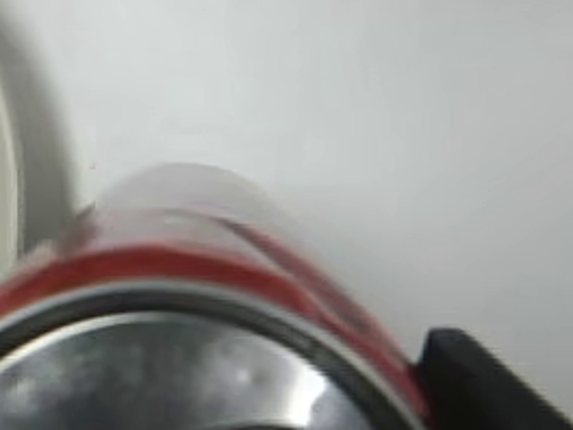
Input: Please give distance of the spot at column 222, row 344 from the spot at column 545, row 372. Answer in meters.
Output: 0.212 meters
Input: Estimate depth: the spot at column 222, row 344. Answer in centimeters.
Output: 8.8 centimeters
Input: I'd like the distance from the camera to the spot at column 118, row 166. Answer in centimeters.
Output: 29.1 centimeters
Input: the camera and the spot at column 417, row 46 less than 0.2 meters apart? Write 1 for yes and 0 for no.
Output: 0
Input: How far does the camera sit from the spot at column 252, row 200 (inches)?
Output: 11.1 inches
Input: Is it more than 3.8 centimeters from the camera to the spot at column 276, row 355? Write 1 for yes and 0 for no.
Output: 1
